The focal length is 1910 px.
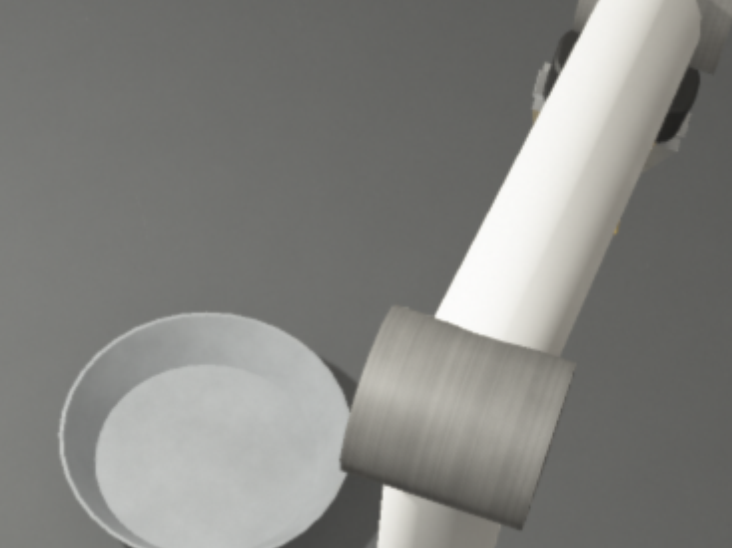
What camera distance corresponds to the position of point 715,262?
5.806ft

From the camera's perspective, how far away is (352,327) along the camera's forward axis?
1698 mm

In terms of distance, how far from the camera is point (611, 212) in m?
1.063

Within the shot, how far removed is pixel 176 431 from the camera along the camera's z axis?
1619mm

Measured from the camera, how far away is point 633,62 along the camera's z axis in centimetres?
113.3
